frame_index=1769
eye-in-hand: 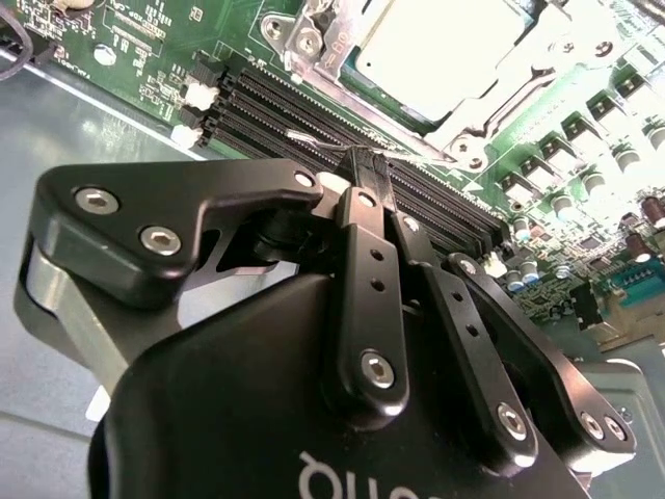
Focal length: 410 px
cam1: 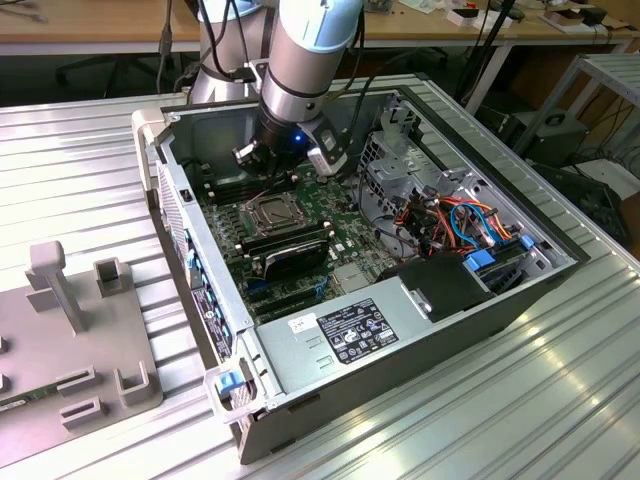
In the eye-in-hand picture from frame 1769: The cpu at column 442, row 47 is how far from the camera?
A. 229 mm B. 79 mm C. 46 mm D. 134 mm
D
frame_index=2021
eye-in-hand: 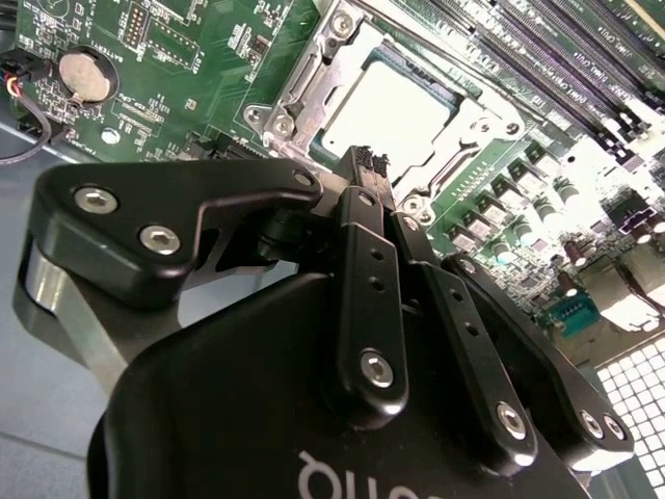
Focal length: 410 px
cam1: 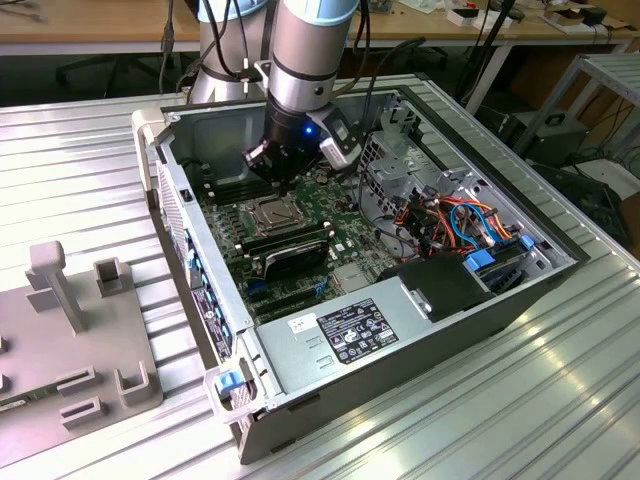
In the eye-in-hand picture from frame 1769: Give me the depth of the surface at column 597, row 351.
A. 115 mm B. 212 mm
B
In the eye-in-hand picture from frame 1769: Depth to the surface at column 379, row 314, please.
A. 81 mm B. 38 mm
A
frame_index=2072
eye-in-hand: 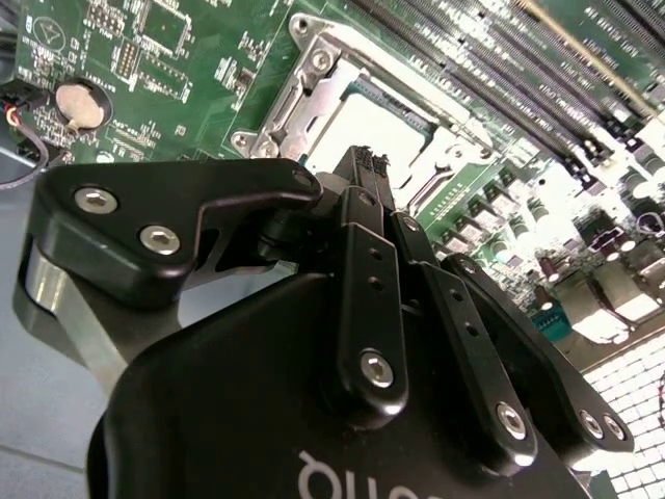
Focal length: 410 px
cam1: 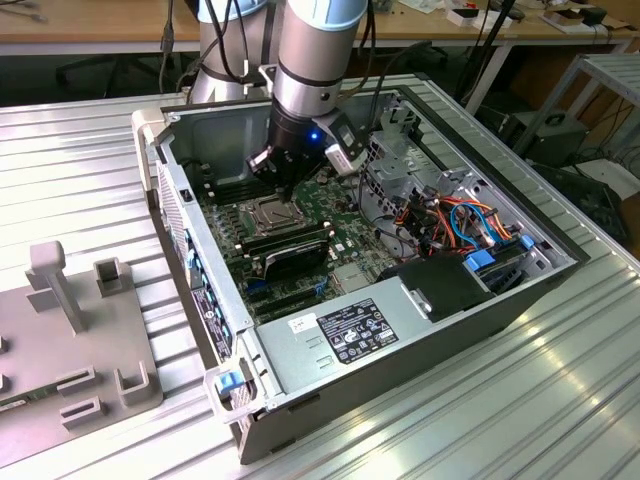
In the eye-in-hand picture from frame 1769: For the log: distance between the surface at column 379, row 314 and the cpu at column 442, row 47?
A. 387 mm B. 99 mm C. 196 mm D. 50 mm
B
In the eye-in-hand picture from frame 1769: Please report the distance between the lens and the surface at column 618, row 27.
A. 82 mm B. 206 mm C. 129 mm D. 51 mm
C
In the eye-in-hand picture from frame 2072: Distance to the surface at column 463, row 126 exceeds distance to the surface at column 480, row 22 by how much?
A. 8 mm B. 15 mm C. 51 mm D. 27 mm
D
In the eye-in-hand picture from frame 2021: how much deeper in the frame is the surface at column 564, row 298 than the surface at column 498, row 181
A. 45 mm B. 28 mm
A
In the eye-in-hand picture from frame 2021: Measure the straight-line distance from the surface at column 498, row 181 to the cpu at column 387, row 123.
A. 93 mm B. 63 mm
B
